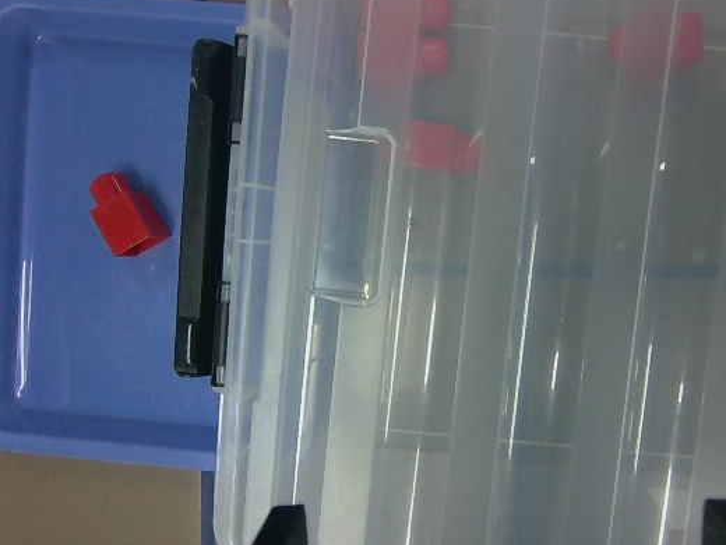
Must the end effector translate rightward to align with the red block at x=129, y=221?
Answer:
no
In the gripper's own coordinates, how far up or down is the red block at x=129, y=221 from its approach axis? Reply in plain English.
Answer:
7 cm up.
What's the range from the camera to the red block at x=129, y=221? Reply in plain English.
Answer:
Estimated at 46 cm.
